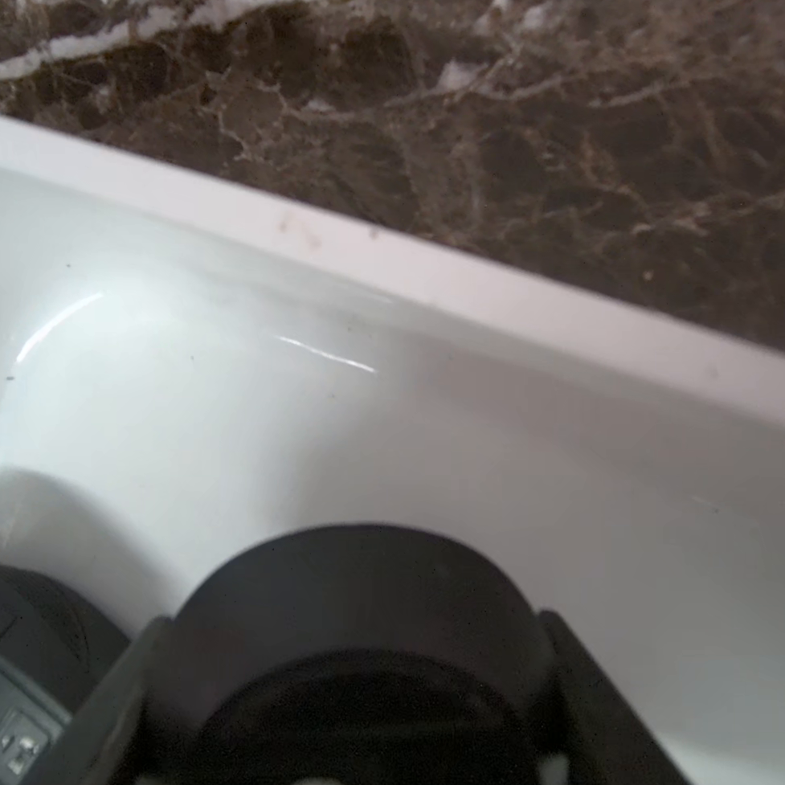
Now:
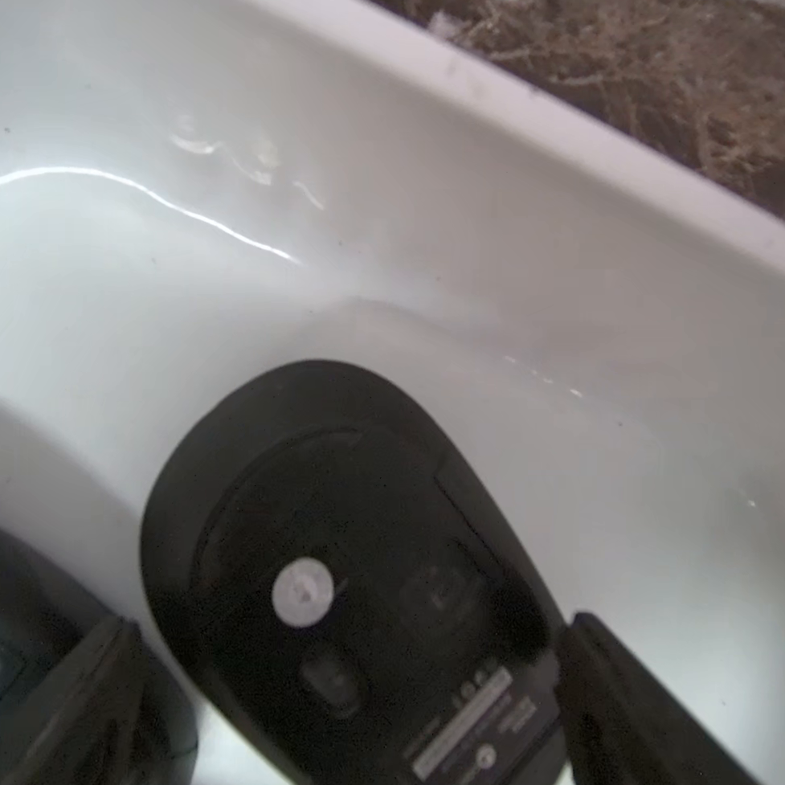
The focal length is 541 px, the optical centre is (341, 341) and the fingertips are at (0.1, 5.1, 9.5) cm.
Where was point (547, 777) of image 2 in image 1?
out of view
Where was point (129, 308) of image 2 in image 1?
[176, 404]
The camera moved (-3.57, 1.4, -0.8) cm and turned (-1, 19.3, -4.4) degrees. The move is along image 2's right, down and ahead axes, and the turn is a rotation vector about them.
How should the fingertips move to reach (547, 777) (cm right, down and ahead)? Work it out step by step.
In image 1: out of view, so can't triangulate
Depth ≈ 9.4 cm
Right of the camera ≈ 3.6 cm
Down from the camera ≈ 7.1 cm
Offset = (right, down, depth) - fingertips = (3.6, 7.1, 9.4) - (0.1, 5.1, 9.5) = (3.5, 2.0, -0.1) cm
Between the fingers? maybe
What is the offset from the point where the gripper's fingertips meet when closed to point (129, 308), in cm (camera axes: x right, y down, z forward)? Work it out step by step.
In image 1: (176, 404)
Lens distortion: small
Corrected for the turn = (176, 404) rotated by (1, -19.3, 4.4) degrees = (-60, 382)
Disparity in x = -60 - 129 = -189 px
Pixels from centre = -60 - 341 = -401 px
Depth = (focal length * move right - pixels from centre * move ahead) / disparity = (541 * (-3.57) - (-401) * (-0.8)) / (-189) = (-1931.37 - 320.8) / (-189) = -2252.17 / (-189) = 11.9 cm
Right of the camera = (x - centre x) * depth / focal length = (129 - 341) * 11.9 / 541 = -4.7 cm
Down from the camera = (y - centre y) * depth / focal length = (308 - 341) * 11.9 / 541 = -0.7 cm
Offset = (right, down, depth) - fingertips = (-4.7, -0.7, 11.9) - (0.1, 5.1, 9.5) = (-4.8, -5.8, 2.4) cm
Between the fingers? no
